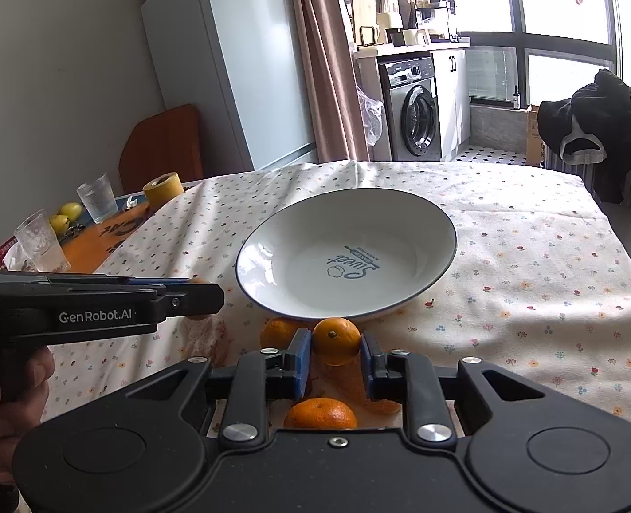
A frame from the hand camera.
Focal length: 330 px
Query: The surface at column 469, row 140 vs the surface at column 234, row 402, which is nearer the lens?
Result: The surface at column 234, row 402
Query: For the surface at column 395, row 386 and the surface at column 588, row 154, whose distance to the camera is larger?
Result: The surface at column 588, row 154
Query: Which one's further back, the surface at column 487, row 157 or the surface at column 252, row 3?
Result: The surface at column 487, row 157
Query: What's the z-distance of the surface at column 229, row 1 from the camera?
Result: 0.833 meters
